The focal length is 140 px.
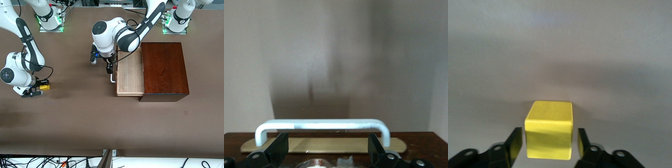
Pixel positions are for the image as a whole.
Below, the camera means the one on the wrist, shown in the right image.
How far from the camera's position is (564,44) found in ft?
0.541

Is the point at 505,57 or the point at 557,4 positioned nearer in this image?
the point at 557,4

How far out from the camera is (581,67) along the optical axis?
0.565 ft

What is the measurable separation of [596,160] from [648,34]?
14.5 centimetres

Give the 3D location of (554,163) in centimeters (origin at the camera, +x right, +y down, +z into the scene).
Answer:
(-0.8, 12.5, 21.8)

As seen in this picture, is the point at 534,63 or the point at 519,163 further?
the point at 519,163

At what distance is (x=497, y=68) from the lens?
0.582 feet

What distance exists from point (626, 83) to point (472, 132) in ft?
0.754

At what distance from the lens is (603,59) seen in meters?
0.168

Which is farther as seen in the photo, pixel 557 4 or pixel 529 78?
pixel 529 78

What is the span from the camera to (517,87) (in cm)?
18.4

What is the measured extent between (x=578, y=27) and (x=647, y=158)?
211mm

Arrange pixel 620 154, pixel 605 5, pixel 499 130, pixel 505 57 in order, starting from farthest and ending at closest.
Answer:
1. pixel 499 130
2. pixel 505 57
3. pixel 605 5
4. pixel 620 154

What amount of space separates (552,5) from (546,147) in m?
0.155

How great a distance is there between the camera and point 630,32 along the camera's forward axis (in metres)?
0.157

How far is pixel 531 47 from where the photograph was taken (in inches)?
6.59

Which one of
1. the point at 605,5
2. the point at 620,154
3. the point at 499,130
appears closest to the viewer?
the point at 620,154

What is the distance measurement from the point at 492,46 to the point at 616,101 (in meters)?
0.170

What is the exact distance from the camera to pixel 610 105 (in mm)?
185

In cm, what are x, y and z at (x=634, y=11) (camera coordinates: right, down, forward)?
(8.1, -7.8, 15.1)

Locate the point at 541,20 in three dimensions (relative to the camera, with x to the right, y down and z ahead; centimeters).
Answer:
(-2.1, -7.2, 15.8)

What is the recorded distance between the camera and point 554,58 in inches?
6.71

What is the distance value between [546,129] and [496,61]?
0.104m
